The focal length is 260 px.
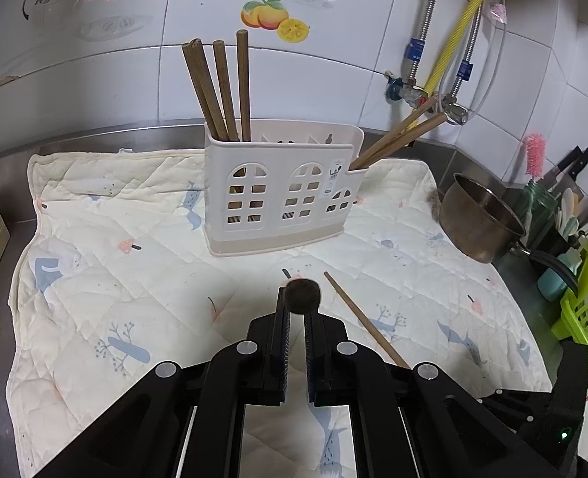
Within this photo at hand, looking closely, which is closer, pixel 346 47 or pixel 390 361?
pixel 390 361

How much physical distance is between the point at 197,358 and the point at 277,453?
0.356 feet

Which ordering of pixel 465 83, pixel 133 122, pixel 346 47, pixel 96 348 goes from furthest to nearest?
pixel 465 83, pixel 346 47, pixel 133 122, pixel 96 348

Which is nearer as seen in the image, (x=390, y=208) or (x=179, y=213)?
(x=179, y=213)

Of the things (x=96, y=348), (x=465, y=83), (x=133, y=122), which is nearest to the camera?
(x=96, y=348)

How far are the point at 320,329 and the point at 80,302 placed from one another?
10.41 inches

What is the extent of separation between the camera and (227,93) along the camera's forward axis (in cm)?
16.4

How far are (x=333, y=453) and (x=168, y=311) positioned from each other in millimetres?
202

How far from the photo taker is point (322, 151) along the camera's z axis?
9.89 inches

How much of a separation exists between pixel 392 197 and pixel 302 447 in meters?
0.45

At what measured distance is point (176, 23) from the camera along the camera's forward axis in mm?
219

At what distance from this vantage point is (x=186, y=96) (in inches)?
11.75

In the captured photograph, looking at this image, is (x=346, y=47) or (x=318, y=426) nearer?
(x=318, y=426)

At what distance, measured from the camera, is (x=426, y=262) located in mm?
364

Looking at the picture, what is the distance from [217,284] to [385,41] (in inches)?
17.50

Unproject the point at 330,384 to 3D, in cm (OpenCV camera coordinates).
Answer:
(1.0, 4.2, 6.8)

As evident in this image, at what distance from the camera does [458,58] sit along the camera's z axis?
349 mm

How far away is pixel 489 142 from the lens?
462 mm

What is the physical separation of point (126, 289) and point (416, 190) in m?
0.55

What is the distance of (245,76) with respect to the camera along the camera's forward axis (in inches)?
6.05

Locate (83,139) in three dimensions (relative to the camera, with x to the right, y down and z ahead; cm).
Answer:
(-28.0, -12.8, 24.5)

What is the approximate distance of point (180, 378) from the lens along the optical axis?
0.212 ft

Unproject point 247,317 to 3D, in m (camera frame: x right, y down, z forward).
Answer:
(-0.046, 0.078, 0.250)
